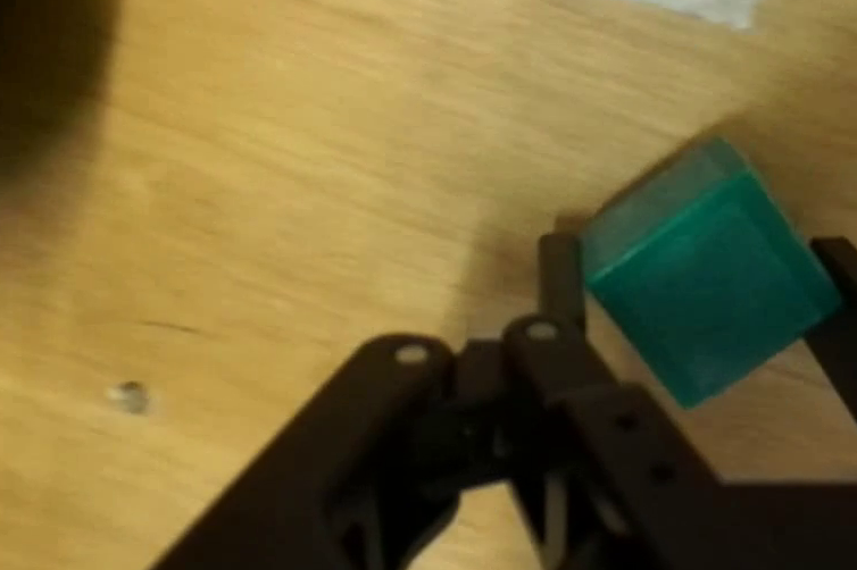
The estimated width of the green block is 0.035 meters.
